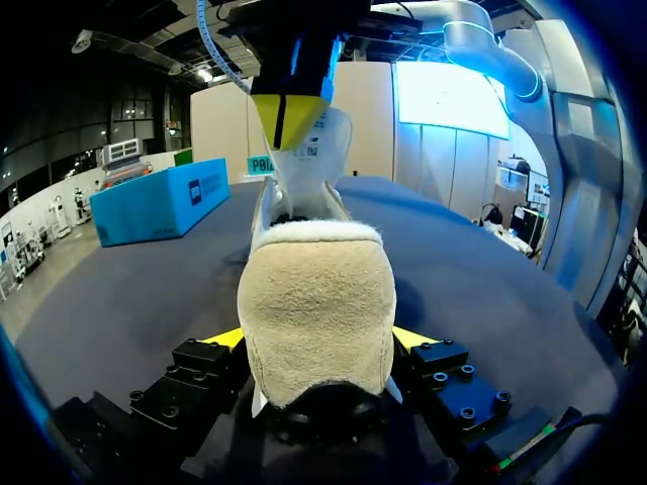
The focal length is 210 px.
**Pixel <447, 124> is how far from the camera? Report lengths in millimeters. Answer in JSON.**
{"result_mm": 1384}

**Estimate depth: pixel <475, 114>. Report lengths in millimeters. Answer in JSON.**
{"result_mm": 1184}

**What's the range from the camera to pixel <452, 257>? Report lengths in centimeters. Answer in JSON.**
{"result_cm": 27.4}

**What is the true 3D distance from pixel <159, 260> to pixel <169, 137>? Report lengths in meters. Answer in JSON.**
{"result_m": 6.862}

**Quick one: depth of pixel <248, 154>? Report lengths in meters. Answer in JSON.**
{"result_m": 2.201}

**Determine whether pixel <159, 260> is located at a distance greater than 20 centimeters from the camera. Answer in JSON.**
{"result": true}

